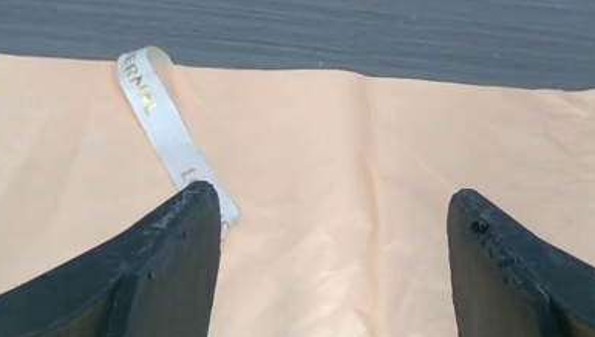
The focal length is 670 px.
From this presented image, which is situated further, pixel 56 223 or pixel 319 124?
pixel 319 124

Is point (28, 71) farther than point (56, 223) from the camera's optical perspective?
Yes

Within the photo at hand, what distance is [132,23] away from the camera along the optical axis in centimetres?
48.3

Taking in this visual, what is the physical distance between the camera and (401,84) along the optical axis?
481 millimetres

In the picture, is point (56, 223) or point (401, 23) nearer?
point (56, 223)

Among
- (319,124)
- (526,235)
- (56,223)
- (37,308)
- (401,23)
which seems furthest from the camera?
(401,23)

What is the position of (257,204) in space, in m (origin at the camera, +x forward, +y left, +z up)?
(0.433, 0.025, -0.023)

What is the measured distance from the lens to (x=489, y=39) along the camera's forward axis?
1.659 ft

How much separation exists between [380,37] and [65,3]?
231mm

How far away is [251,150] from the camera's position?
44.8cm

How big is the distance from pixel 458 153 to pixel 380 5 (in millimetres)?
135

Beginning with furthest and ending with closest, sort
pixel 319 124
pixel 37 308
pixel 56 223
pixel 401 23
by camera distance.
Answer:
pixel 401 23, pixel 319 124, pixel 56 223, pixel 37 308

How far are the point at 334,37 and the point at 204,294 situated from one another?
38.0 centimetres

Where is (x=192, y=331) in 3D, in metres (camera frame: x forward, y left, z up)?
(0.126, 0.019, -0.030)

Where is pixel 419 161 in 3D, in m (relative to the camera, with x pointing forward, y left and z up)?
(0.456, -0.085, 0.005)

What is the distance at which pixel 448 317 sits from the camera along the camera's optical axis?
0.413 metres

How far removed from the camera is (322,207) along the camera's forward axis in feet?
1.430

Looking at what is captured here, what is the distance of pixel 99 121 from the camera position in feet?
1.470

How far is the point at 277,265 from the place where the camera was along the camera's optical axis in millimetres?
418

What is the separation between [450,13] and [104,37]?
0.857 feet

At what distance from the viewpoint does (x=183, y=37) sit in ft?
1.580

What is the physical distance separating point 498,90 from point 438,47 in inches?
2.20

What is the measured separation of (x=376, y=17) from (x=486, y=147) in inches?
5.15
